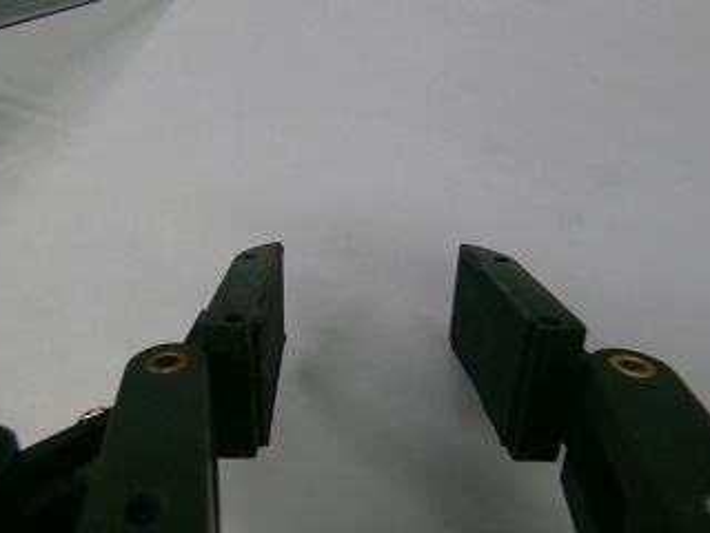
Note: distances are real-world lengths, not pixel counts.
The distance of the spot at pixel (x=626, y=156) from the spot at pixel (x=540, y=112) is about 0.03 metres.
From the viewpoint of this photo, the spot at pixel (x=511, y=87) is 0.16 metres away.
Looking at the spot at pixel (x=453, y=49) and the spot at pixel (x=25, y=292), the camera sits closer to the spot at pixel (x=25, y=292).
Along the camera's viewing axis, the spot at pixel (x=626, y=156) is 0.14 metres out.
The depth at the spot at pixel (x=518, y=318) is 0.07 metres.
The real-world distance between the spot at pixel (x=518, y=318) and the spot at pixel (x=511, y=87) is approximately 0.11 metres.
